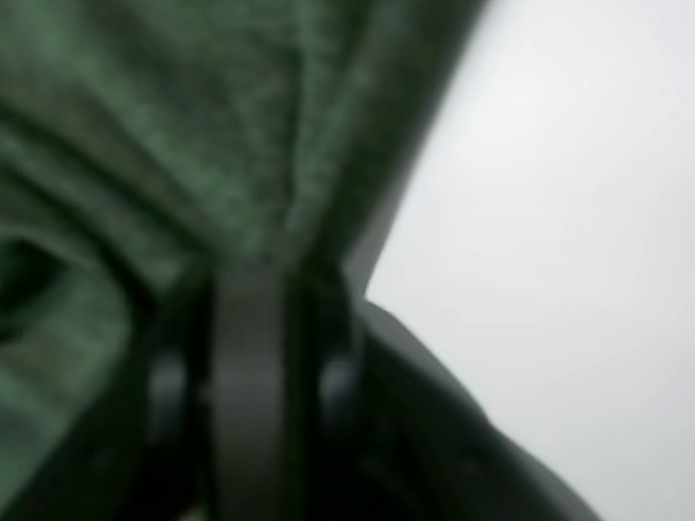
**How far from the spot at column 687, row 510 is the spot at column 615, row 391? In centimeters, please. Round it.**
The spot at column 687, row 510 lies at a distance from the spot at column 615, row 391 of about 2 centimeters.

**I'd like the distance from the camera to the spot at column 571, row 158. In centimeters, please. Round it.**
The spot at column 571, row 158 appears at a camera distance of 12 centimeters.

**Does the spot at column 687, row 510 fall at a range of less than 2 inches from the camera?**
No

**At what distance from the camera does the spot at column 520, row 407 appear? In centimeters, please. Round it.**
Looking through the camera, the spot at column 520, row 407 is about 12 centimeters away.

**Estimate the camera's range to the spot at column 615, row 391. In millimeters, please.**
The estimated depth of the spot at column 615, row 391 from the camera is 115 millimeters.

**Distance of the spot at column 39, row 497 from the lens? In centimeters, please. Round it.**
Measured from the camera, the spot at column 39, row 497 is 8 centimeters away.

